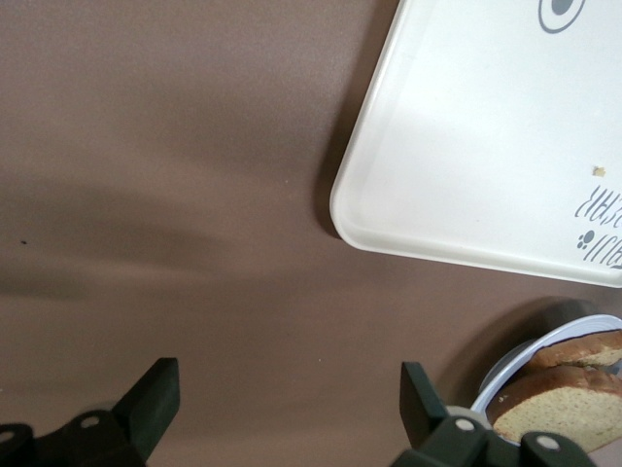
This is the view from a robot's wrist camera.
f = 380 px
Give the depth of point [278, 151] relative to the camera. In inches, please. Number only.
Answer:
7.9
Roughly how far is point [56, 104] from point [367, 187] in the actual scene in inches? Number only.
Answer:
6.3
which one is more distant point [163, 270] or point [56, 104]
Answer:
point [163, 270]
